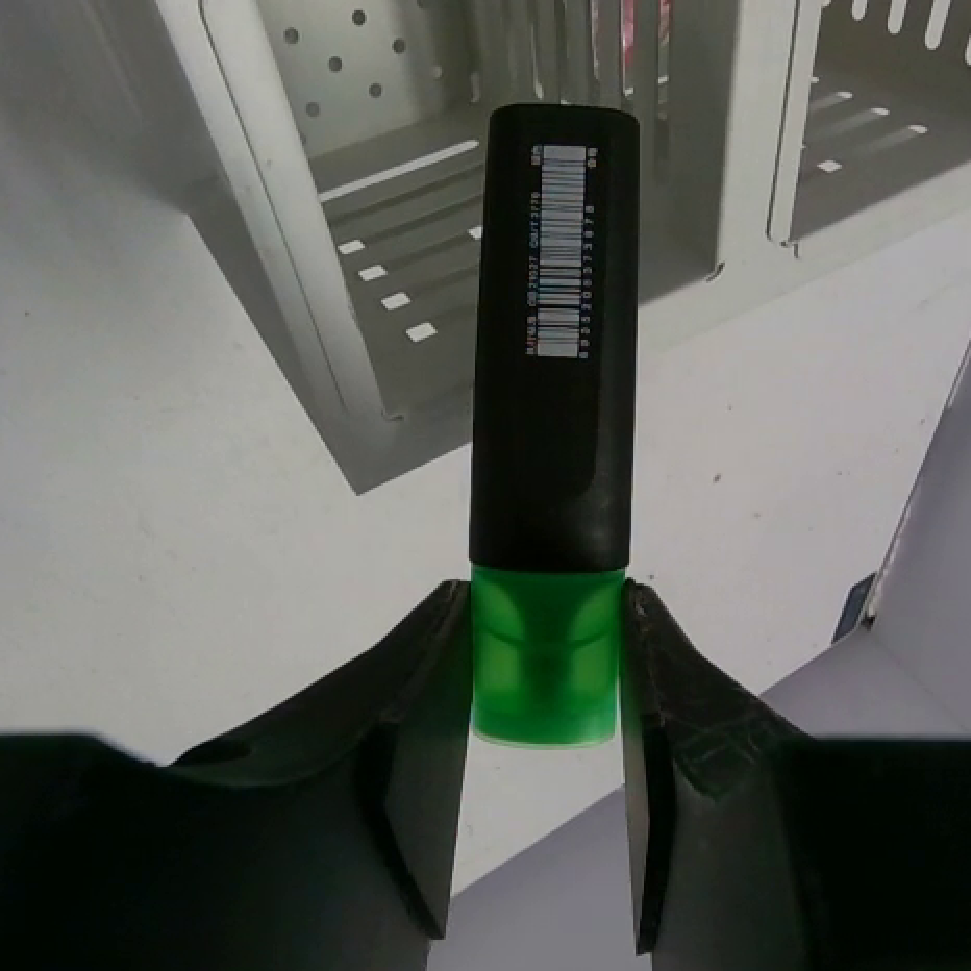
How long is the green-capped marker at (557, 328) in actual size in mm? -> roughly 104 mm
What's the green-capped marker at (557, 328)'s width in mm? -> roughly 26 mm
If I drew a straight line from the green cap at (542, 626) to the green-capped marker at (557, 328), how long would it be in mm? -> roughly 48 mm
